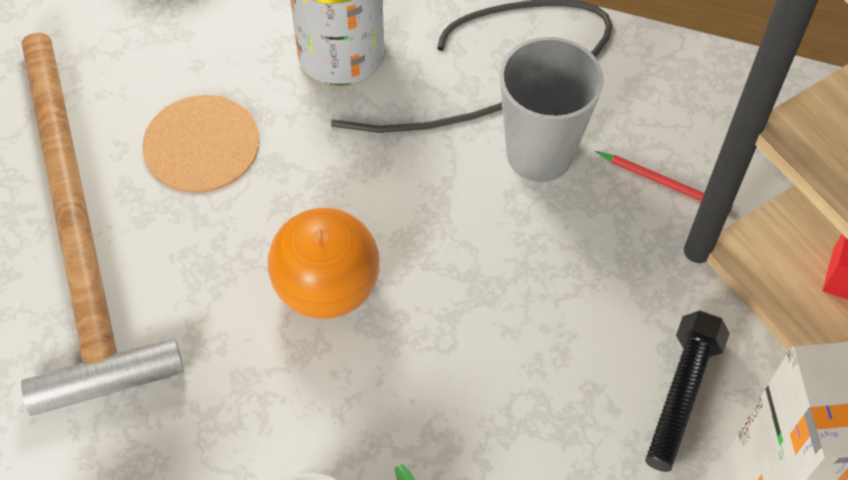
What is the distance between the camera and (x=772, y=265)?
919mm

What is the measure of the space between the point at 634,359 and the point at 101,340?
1.268 feet

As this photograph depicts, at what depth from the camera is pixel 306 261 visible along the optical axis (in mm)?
849

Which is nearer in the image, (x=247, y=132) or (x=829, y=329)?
(x=829, y=329)

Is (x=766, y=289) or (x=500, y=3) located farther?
(x=500, y=3)

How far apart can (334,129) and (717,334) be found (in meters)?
0.349

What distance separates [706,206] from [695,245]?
2.03 inches

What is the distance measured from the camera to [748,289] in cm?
90.8

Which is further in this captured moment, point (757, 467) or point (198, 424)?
point (198, 424)

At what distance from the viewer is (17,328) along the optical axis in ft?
2.957

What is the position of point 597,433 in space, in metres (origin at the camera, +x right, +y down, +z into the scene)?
(0.123, 0.137, 0.861)

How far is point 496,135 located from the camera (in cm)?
99.3

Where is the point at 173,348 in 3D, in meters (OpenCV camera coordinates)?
(-0.178, 0.077, 0.864)

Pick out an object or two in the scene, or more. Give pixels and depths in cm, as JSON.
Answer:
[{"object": "hammer", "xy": [80, 264], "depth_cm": 90.0}, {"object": "pen", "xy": [653, 176], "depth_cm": 96.5}]

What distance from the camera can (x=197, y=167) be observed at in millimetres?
971

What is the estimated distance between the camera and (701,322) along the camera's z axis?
872 millimetres

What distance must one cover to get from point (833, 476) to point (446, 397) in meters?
0.284

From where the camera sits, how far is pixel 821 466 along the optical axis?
2.223 feet
